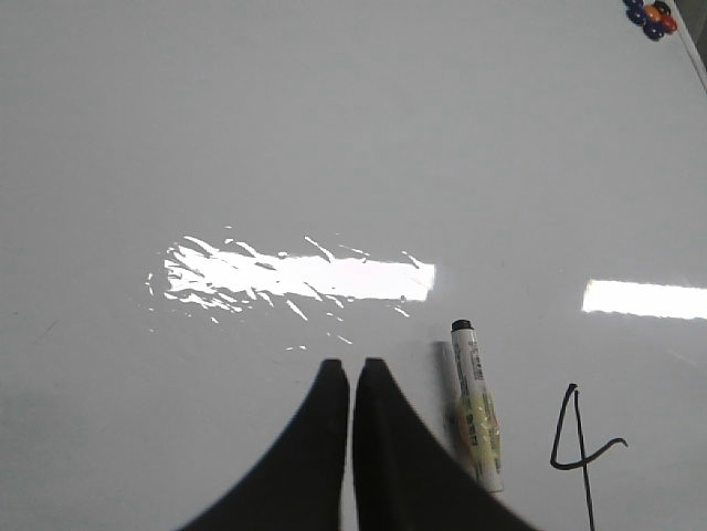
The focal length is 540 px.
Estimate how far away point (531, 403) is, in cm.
39.5
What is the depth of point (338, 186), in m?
0.408
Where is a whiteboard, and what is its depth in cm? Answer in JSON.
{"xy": [509, 148], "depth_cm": 50.2}
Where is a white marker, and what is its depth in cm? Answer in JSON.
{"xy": [477, 420], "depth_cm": 34.5}
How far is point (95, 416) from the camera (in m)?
0.284
